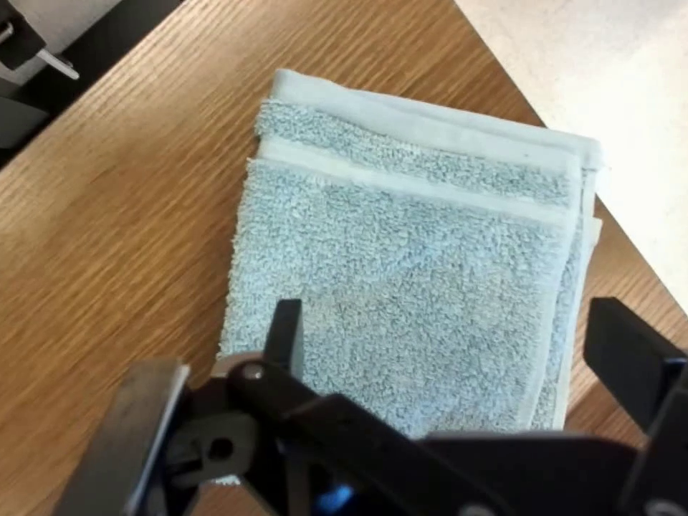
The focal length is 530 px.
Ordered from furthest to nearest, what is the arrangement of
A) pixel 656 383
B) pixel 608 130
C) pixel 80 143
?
pixel 608 130 → pixel 80 143 → pixel 656 383

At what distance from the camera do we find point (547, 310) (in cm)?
26.7

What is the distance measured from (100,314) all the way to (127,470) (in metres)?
0.163

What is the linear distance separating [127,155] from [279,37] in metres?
0.083

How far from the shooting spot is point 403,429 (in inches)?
10.27

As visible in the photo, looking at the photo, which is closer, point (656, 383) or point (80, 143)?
point (656, 383)

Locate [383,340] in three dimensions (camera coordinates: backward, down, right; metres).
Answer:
(-0.251, 0.040, 0.019)

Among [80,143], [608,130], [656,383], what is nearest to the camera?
[656,383]

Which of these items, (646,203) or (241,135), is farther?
(646,203)

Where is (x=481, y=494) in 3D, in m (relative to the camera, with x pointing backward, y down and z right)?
(-0.072, 0.033, 0.019)

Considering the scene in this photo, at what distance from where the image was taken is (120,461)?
8.6 cm

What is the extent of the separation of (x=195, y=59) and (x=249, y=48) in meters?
0.023

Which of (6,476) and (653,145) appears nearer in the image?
(6,476)

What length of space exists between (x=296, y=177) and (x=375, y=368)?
9.8 centimetres

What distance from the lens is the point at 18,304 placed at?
0.739ft

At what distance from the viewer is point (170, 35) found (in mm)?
222

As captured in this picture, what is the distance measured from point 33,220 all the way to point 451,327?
0.192 meters

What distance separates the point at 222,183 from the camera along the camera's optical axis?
0.769 feet

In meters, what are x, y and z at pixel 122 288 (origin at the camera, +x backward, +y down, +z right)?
(-0.232, 0.013, -0.096)

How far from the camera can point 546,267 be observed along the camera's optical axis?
26.2cm

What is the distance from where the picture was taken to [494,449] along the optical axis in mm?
89

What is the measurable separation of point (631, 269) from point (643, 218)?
1.269 meters

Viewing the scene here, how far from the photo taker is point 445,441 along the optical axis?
9.1 cm
